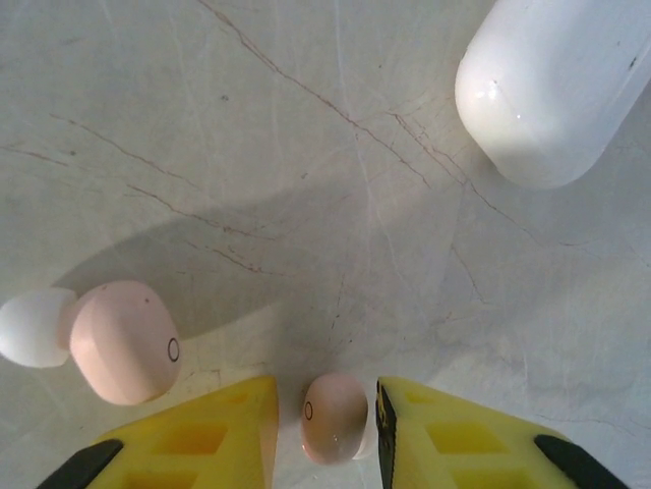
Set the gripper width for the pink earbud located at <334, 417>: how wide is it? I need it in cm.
1.6

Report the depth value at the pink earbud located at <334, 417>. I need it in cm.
8.8

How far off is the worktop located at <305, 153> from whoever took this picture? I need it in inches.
3.2

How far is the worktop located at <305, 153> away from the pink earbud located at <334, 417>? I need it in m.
0.057

